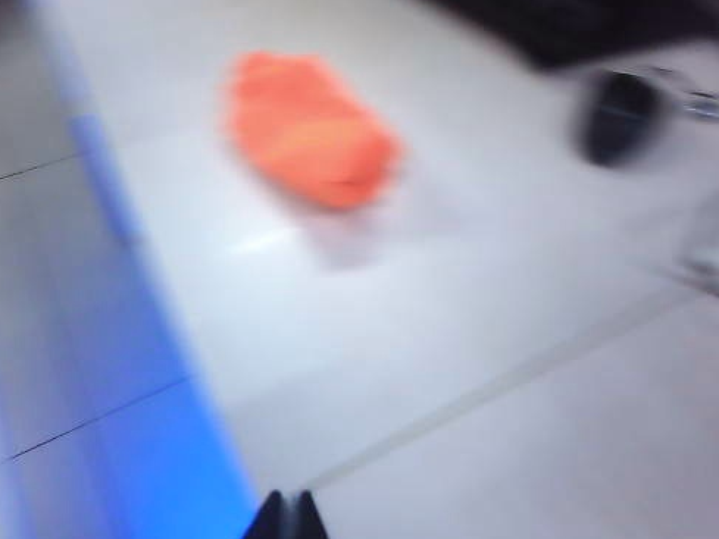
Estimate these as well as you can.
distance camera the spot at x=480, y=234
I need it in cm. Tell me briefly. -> Estimated at 50 cm.
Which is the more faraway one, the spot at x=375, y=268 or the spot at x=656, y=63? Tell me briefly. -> The spot at x=656, y=63 is further.
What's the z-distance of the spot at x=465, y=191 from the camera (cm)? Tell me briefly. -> I'd say 52 cm.
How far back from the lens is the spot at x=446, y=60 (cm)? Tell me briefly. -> Its depth is about 60 cm.
